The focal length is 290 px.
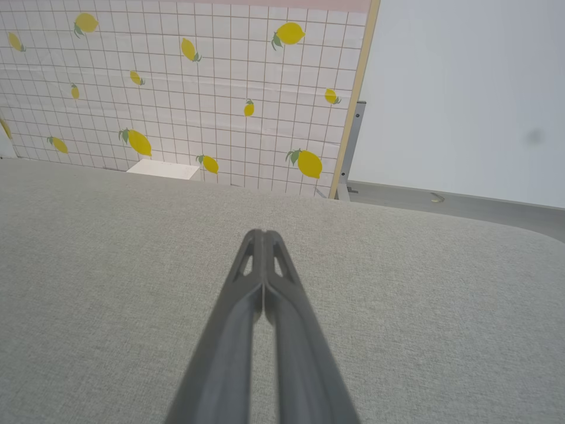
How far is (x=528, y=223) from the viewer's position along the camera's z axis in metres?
1.147

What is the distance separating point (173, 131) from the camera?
3.038ft

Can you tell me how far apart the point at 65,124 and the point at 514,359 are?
1.265 m

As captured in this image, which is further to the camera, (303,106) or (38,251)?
(303,106)

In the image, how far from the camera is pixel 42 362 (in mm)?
197

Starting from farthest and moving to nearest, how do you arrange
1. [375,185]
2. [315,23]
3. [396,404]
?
[375,185]
[315,23]
[396,404]

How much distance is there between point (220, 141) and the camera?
3.045 ft

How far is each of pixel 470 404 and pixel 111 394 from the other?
0.259 metres

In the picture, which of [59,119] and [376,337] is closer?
[376,337]

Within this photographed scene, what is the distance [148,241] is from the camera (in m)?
0.316

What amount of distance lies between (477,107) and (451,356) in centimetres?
96.2

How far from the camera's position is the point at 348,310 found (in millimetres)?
275

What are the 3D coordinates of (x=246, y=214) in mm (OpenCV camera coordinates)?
(-48, 4, 389)

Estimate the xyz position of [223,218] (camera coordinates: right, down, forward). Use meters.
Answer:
(-0.077, 0.009, 0.374)

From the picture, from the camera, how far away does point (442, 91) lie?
94.5 centimetres

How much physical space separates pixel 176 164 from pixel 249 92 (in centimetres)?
36.2

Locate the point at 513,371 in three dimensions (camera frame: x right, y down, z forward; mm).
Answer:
(188, 130, 248)

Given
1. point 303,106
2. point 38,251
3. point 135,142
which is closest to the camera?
point 38,251

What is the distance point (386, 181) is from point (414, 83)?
34.8cm

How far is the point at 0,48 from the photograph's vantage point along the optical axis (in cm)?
81.6

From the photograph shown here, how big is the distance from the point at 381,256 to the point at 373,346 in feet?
0.405

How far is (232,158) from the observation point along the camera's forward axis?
95.7cm
